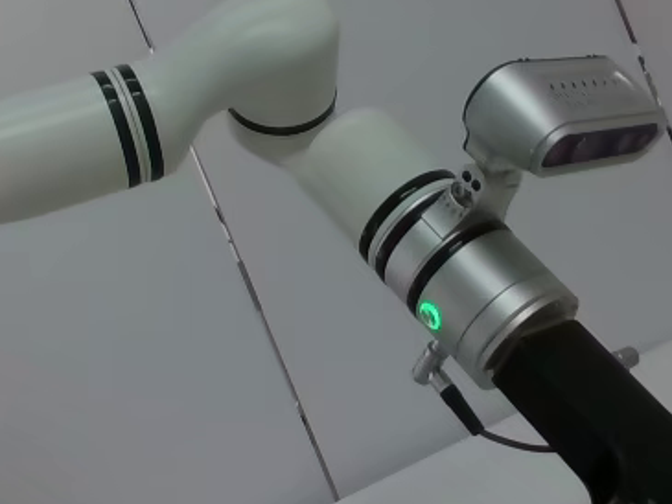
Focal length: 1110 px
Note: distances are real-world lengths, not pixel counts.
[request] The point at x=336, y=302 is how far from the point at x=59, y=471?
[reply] 258 millimeters
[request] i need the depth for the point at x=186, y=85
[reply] 537 millimeters
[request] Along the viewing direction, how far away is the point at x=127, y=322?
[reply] 904 millimeters
